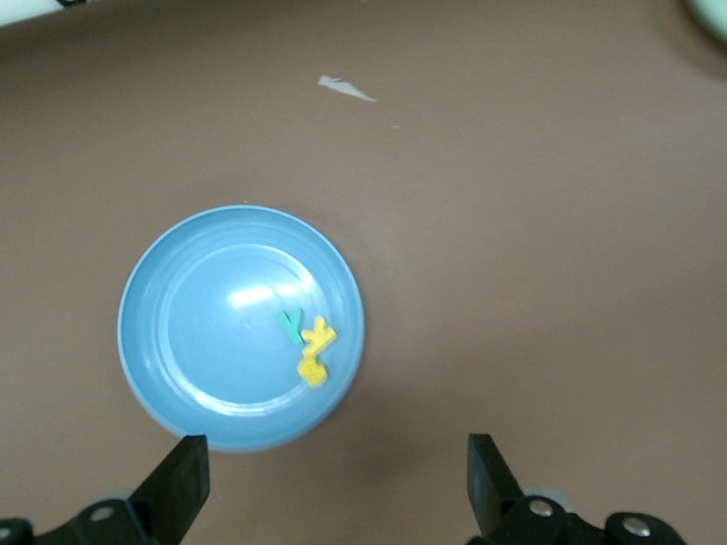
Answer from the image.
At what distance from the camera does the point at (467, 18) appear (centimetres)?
roughly 40.9 cm
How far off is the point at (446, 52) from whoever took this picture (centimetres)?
roughly 40.6 cm
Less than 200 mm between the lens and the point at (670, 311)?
no
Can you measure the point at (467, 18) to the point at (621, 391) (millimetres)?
roughly 369 mm
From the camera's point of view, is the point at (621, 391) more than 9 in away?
yes
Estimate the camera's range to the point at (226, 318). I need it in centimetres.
roughly 37.4 cm
